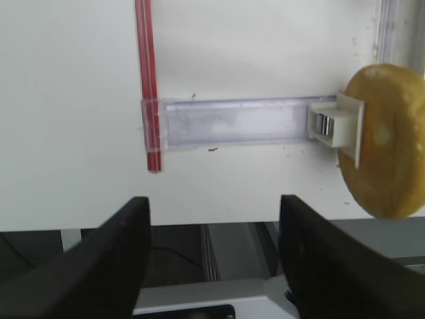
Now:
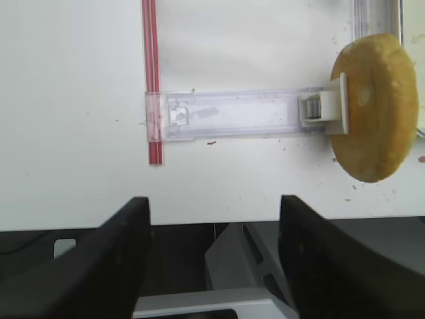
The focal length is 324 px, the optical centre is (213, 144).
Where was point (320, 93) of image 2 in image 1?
[334, 118]
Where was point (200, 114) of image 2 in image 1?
[201, 121]
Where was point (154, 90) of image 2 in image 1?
[151, 96]
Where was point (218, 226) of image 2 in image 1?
hidden
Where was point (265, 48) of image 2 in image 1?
[275, 48]
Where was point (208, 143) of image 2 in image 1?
[209, 150]
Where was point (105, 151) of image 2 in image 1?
[102, 160]
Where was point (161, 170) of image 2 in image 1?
[160, 175]
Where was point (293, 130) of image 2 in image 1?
[299, 139]
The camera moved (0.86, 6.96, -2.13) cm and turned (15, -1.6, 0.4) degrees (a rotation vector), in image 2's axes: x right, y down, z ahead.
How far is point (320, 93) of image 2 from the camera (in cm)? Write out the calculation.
Match in image 1: (334, 118)
Lens distortion: small
With the camera's turn undone = (334, 118) rotated by (-15, 1.6, -0.4) degrees = (346, 203)
Parallax in y = 203 - 93 = 110 px
Pixels from centre = 203 - 144 = 59 px
Depth = (focal length × move down - pixels from centre × move ahead) / parallax = (324 × 6.96 - 59 × (-2.13)) / 110 = (2255.04 - (-125.67)) / 110 = 2380.71 / 110 = 21.6 cm
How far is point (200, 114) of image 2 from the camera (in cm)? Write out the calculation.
Match in image 1: (201, 121)
Lens distortion: small
With the camera's turn undone = (201, 121) rotated by (-15, 1.6, -0.4) degrees = (210, 207)
Parallax in y = 207 - 114 = 93 px
Pixels from centre = 207 - 144 = 63 px
Depth = (focal length × move down - pixels from centre × move ahead) / parallax = (324 × 6.96 - 63 × (-2.13)) / 93 = (2255.04 - (-134.19)) / 93 = 2389.23 / 93 = 25.7 cm
